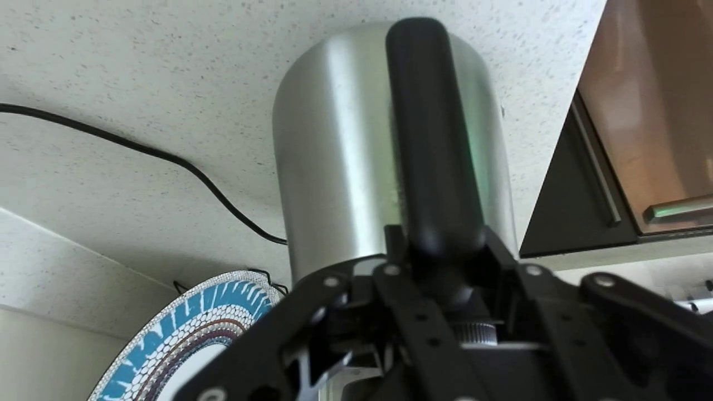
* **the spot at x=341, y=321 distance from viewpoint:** 117 mm
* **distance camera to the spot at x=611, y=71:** 983 mm
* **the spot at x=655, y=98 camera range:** 927 mm
